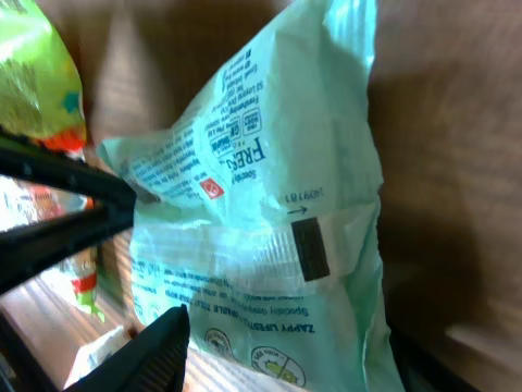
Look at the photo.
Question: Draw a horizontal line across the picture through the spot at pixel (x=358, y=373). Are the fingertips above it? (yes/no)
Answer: yes

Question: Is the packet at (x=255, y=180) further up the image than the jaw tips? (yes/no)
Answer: yes

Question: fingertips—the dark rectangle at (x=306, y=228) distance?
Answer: 3.4cm

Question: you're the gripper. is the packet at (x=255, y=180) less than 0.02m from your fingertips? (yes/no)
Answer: no

